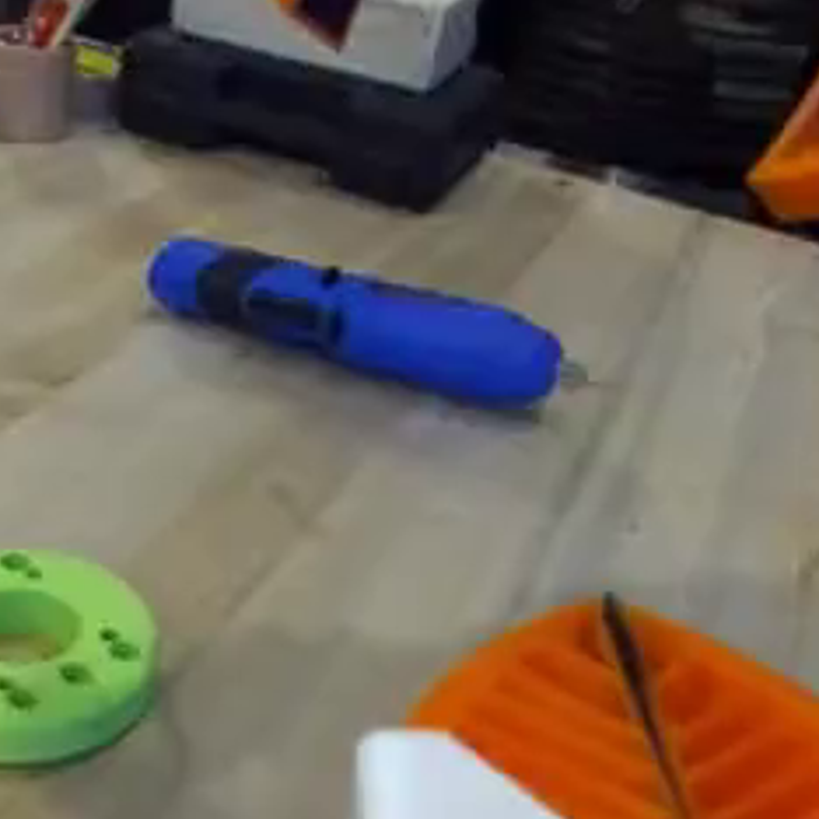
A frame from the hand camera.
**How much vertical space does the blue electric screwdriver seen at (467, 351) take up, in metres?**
0.040

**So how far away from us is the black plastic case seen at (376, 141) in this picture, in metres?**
0.813

